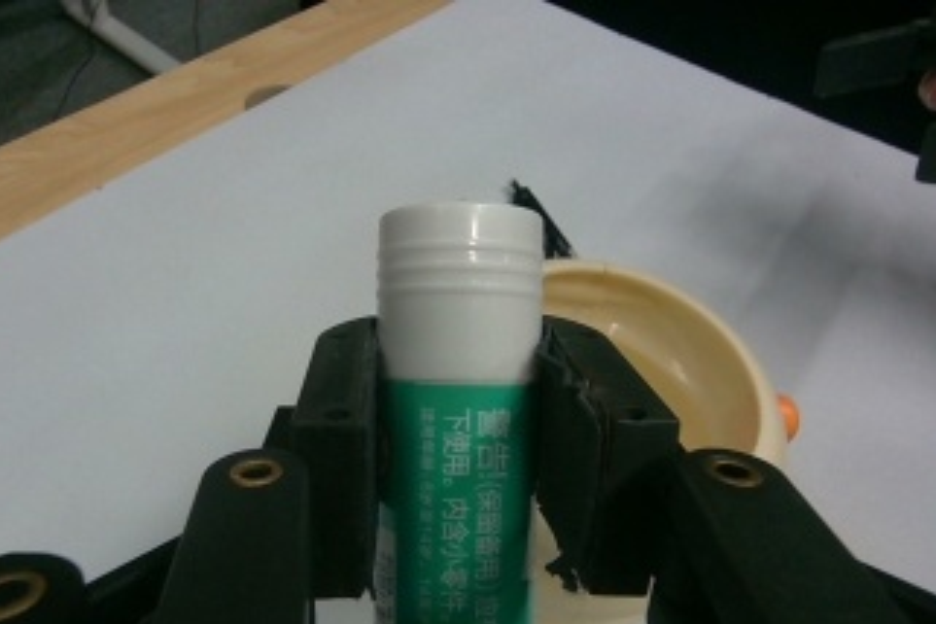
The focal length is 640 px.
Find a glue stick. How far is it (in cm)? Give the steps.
Position in the image: (459, 249)
Edge pixels: (393, 450), (530, 451)
Size in pixels = sqrt((530 - 393)^2 + (451 - 450)^2) = 137 px
True size: about 1.9 cm
Depth = focal length * true size / size in pixels = 640 * 1.9 / 137 = 8.9 cm
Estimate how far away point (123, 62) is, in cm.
154.0
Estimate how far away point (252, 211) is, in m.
0.343
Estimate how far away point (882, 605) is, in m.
0.052
